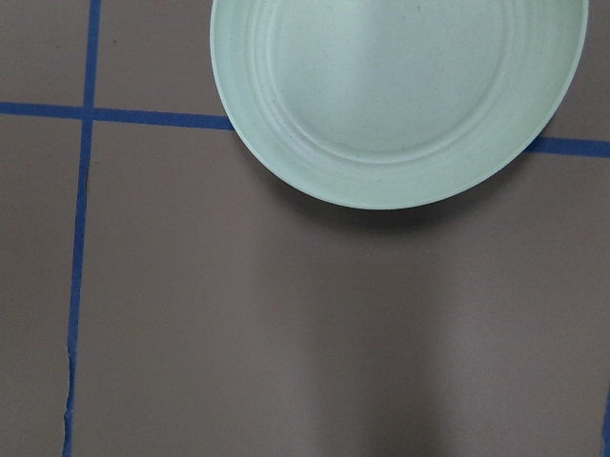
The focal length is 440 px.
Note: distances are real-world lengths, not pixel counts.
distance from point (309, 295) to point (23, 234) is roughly 26 cm
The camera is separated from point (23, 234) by 38 cm.
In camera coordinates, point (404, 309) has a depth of 31 cm.
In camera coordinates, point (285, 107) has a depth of 31 cm.
